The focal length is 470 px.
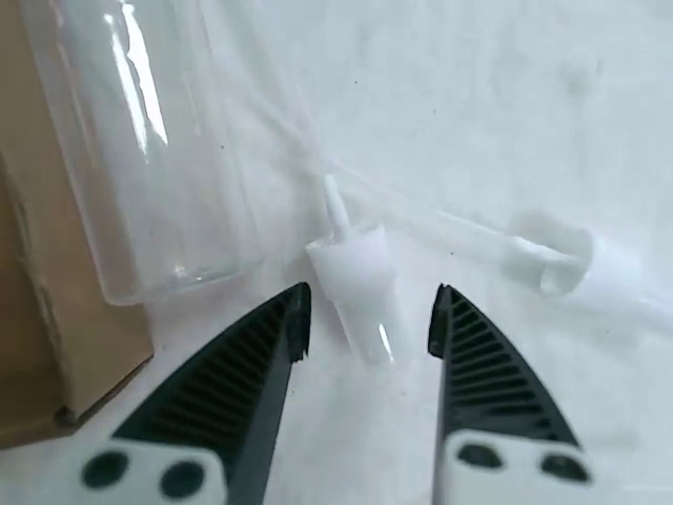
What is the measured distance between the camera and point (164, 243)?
5.97 inches

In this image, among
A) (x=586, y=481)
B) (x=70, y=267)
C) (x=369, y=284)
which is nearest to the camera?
(x=586, y=481)

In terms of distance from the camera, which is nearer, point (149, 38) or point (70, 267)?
point (70, 267)

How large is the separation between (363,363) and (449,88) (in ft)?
0.305

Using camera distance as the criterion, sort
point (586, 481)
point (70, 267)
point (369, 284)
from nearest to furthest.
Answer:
point (586, 481)
point (70, 267)
point (369, 284)

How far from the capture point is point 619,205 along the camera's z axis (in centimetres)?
15.2

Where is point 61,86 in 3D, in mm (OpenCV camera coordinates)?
(-84, -49, 140)

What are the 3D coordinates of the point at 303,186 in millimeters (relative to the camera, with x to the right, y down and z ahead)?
(-15, -21, 152)

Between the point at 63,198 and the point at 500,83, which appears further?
the point at 500,83

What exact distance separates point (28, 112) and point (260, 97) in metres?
0.063

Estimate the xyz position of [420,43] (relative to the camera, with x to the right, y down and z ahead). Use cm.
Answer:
(2.2, -6.5, 14.9)

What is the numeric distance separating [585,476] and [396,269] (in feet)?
0.288

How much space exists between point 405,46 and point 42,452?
0.180 m

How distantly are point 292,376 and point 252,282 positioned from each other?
0.034 m

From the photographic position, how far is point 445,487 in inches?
2.80

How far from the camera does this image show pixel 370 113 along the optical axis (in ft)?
0.493

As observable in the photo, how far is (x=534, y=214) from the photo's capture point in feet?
0.501

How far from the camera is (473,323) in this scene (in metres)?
0.117

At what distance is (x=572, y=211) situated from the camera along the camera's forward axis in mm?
153

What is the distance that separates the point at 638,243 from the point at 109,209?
0.544ft

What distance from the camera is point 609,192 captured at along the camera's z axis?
152mm

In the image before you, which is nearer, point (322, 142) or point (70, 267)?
point (70, 267)

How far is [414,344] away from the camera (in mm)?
157
